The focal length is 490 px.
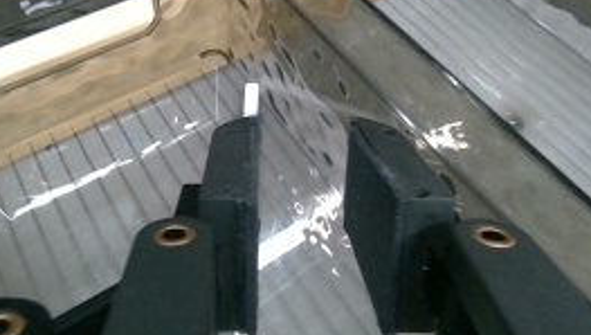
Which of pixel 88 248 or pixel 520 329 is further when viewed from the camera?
pixel 88 248

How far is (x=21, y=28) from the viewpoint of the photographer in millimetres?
189

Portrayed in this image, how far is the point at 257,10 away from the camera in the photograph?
0.21 meters

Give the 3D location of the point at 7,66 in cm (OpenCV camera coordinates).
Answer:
(-12.4, -4.3, 19.9)

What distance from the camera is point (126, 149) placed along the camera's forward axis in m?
0.23

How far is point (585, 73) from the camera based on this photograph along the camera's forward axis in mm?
282

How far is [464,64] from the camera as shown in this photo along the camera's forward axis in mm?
278

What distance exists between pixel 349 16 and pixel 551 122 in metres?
0.14

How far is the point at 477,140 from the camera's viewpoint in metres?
0.17

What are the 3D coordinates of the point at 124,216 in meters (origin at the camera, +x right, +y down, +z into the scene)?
(-0.076, 0.022, 0.213)

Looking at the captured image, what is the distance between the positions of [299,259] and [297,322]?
2.5cm

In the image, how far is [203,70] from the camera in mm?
255

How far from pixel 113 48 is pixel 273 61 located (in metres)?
0.08

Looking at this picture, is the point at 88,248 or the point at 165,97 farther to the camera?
the point at 165,97

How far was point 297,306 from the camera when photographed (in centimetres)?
20.1

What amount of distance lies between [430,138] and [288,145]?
7.1 centimetres

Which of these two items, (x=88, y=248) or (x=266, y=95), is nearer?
(x=88, y=248)

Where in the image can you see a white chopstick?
(252,100)
